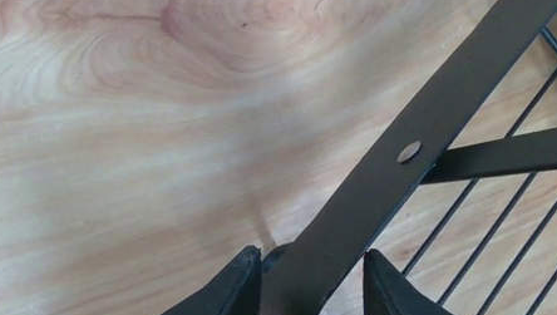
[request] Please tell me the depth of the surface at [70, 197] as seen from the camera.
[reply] 17.2 cm
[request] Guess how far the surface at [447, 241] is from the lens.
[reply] 21.2 cm
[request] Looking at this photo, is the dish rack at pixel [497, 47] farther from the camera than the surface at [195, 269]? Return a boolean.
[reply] false
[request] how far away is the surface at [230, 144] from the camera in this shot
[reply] 18.8 cm
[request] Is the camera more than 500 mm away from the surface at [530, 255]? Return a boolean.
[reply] false
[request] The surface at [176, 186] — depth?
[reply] 18.2 cm
